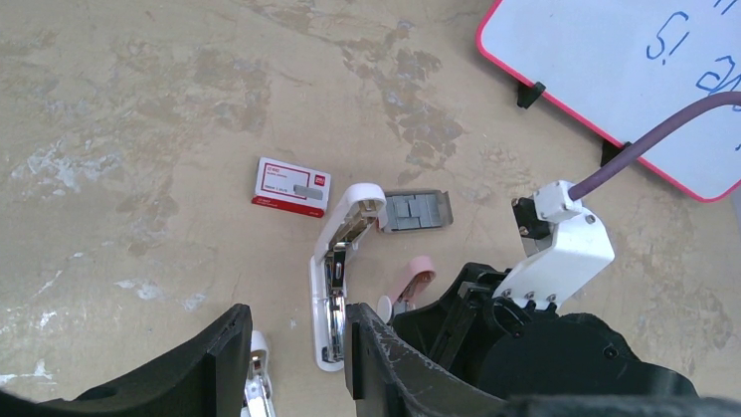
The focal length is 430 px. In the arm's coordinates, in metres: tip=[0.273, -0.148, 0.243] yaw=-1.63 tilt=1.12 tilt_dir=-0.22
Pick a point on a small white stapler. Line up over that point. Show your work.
Small white stapler: at (361, 204)
Going straight down, the gripper lands at: (227, 339)
Error right in the image ~ 0.076 m
Error up in the image ~ 0.090 m
Image right, in the arm's axes = (cos(yaw), sin(yaw)) = (cos(-1.63), sin(-1.63)) = (-0.059, -0.998)
Image up, in the arm's axes = (-sin(yaw), cos(yaw)) = (0.998, -0.059)
Move = error right * image right + error up * image up = 0.076 * (-0.059, -0.998) + 0.090 * (0.998, -0.059) = (0.085, -0.081) m
Target = tip + move = (0.273, -0.148) + (0.085, -0.081) = (0.358, -0.229) m
Length of the move = sqrt(0.085**2 + (-0.081)**2) = 0.117 m
Lined up before the move (within 0.02 m)? 0.117 >= 0.02, so no
